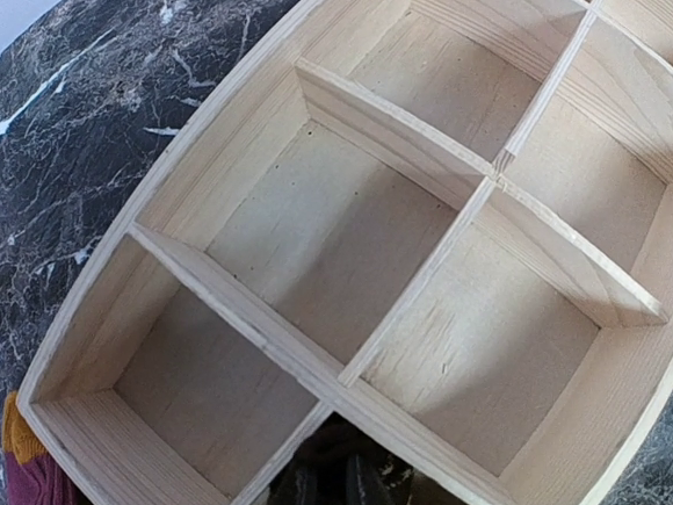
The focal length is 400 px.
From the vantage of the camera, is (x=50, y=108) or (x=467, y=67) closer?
(x=467, y=67)

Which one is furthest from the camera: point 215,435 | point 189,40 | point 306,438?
point 189,40

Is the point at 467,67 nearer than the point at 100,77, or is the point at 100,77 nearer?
the point at 467,67

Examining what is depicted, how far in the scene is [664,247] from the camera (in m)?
0.12

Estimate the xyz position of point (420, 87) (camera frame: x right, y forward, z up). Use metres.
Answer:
(0.036, 0.158, 0.070)

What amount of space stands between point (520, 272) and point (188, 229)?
12.4 cm

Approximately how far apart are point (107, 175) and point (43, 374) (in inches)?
4.10

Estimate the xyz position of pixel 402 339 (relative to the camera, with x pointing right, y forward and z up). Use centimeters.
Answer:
(2.4, 14.2, -3.2)

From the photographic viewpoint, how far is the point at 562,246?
110 mm

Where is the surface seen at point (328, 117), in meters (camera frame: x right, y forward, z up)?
(-0.003, 0.147, 0.052)

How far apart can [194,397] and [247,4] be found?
7.54 inches

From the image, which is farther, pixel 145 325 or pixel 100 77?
pixel 100 77

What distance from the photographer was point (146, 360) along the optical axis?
15.1 centimetres

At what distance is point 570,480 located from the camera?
0.295ft

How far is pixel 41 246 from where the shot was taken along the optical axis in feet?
0.55

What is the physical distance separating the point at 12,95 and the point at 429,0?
26.2 centimetres

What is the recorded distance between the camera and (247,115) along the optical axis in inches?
4.73

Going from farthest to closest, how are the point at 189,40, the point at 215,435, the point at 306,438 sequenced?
the point at 189,40, the point at 215,435, the point at 306,438

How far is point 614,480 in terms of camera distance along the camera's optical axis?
0.257ft

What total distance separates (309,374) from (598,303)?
104 millimetres

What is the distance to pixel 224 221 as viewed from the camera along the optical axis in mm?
153

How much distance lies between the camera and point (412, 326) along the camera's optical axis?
0.14m

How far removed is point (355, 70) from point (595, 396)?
0.523ft
